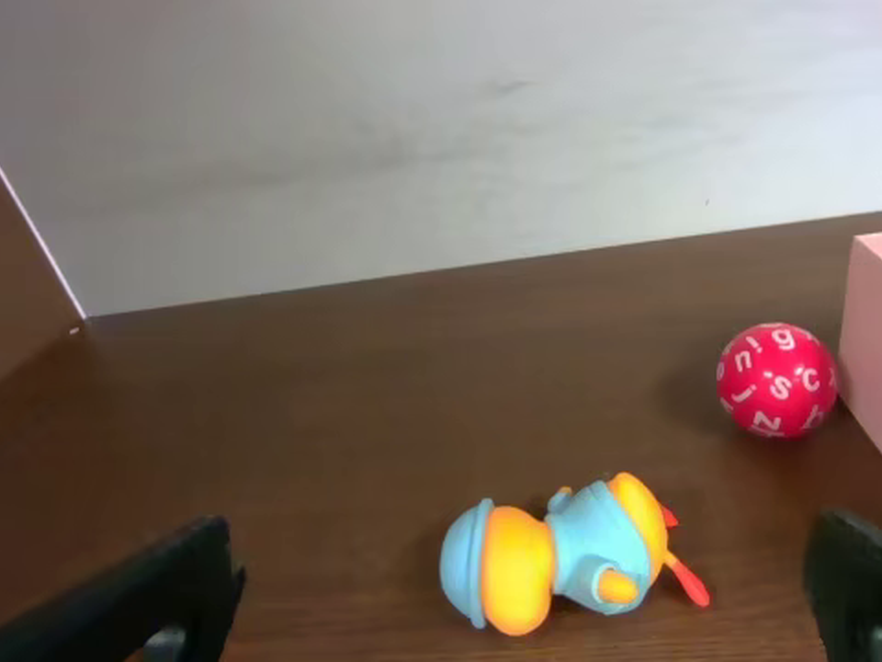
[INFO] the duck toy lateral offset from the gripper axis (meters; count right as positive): +0.026
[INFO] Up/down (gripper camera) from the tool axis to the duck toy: down
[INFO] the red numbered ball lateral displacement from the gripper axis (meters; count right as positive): +0.133
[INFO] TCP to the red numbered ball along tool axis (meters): 0.208
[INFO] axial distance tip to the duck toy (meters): 0.112
